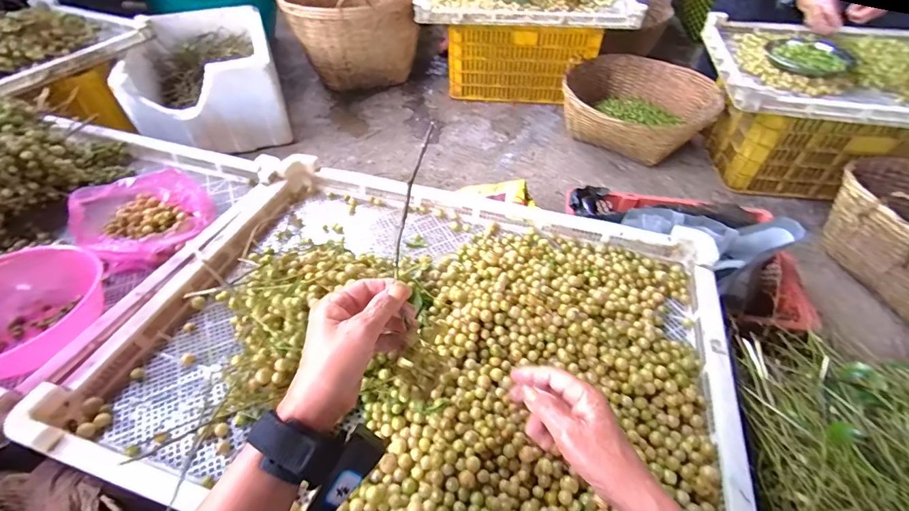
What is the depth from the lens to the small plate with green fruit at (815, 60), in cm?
112.6
